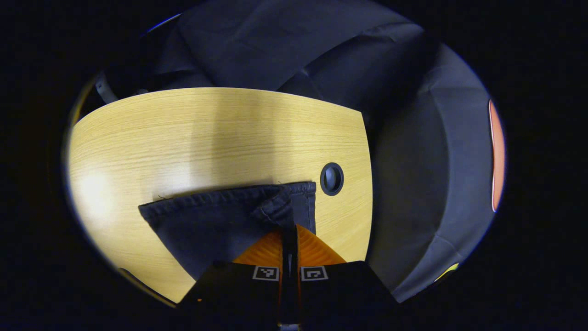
(1) Is the wooden worktop at [183, 138] less than 30cm out from the lens?
Solution: yes
(2) Is the dark jeans at [220, 220] less than 8cm out from the lens?
Solution: no
(3) Is the point at [399, 189] less than 20cm out from the lens?
Solution: no
(4) Is the point at [362, 136] less than 20cm out from the lens?
Solution: no
(5) Is the point at [184, 246] less than 5.6cm out from the lens?
Solution: no
(6) Is the point at [360, 142] less than 20cm out from the lens?
Solution: no
(7) Not the pixel distance, the real one: how far is the wooden worktop at [183, 138] from the dark jeans at [220, 220]? Tell me briefly.
Solution: Approximately 11.2cm.
